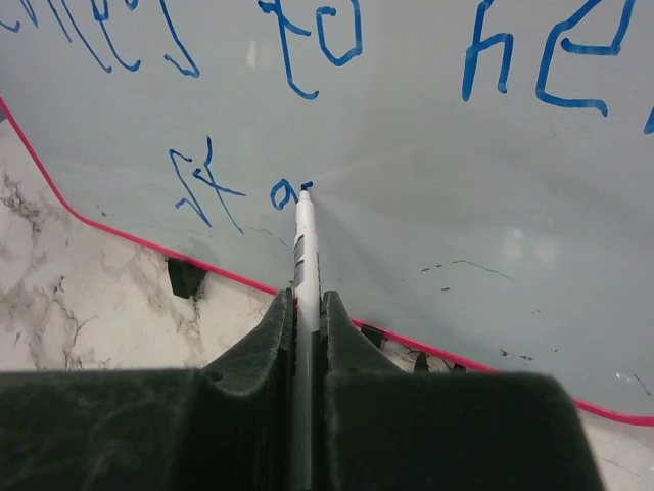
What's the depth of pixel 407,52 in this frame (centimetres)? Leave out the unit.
12.8
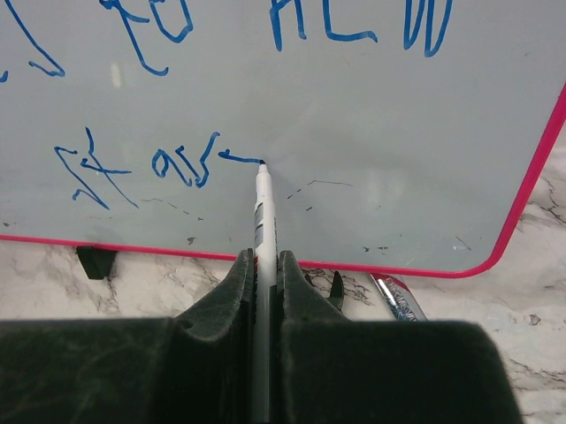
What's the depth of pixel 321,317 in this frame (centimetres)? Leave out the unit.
8.1
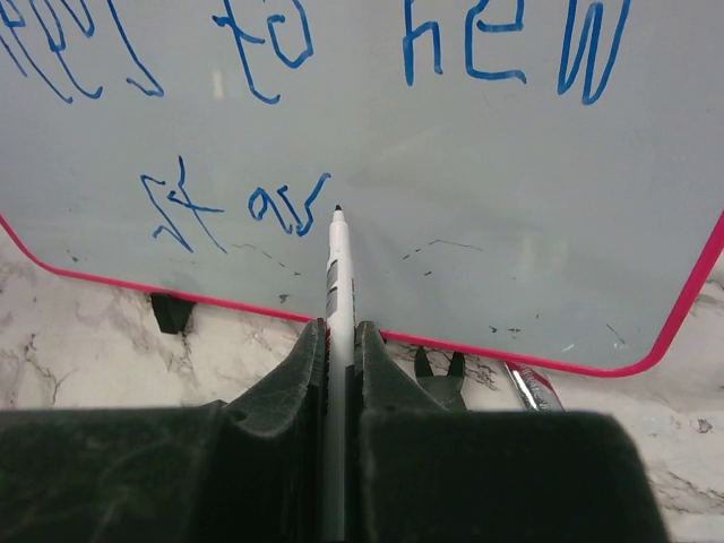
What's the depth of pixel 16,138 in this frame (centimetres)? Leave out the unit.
24.8
